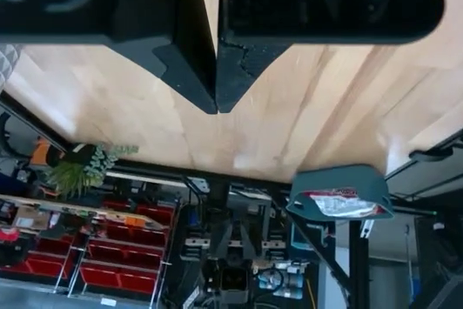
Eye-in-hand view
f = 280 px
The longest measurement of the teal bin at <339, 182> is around 20 centimetres.
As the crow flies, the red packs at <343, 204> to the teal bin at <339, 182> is 5 centimetres.
